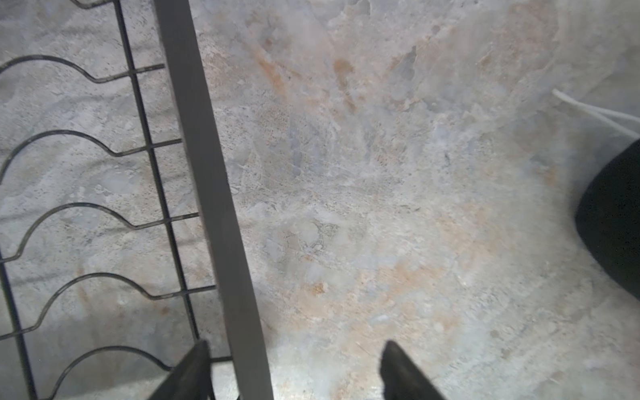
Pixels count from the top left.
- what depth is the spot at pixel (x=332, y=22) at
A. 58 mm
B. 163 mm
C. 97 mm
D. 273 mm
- B
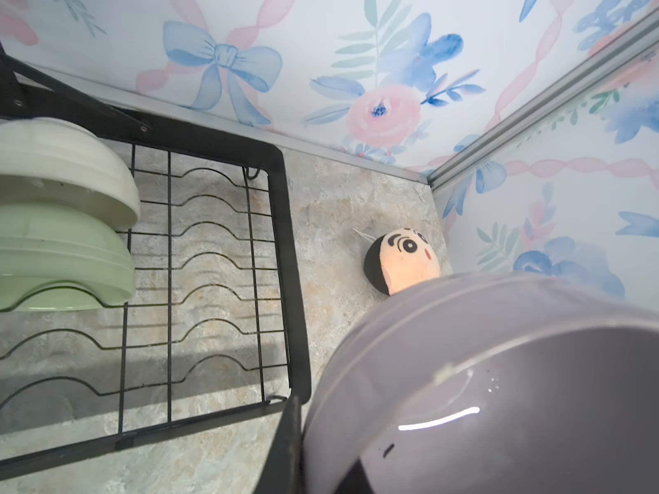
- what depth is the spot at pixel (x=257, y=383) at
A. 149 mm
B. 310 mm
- B
